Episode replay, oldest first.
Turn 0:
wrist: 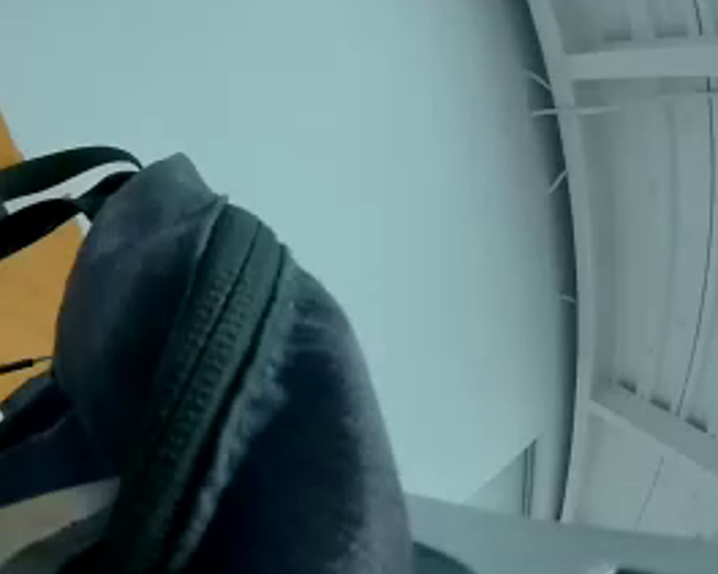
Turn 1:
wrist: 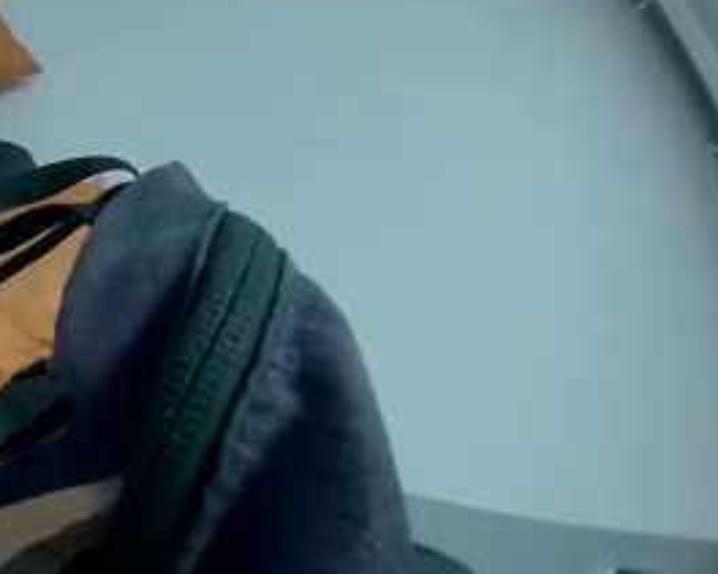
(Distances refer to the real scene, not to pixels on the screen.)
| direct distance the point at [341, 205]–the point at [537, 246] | 573 millimetres |
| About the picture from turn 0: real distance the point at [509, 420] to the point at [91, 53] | 2677 millimetres |
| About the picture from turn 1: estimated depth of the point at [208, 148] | 926 millimetres |
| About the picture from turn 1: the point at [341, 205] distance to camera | 1025 millimetres |
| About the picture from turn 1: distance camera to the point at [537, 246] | 1193 millimetres |
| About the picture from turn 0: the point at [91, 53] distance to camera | 844 millimetres |
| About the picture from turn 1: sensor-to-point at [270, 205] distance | 971 millimetres |
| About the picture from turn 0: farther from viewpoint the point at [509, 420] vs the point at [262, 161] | the point at [509, 420] |
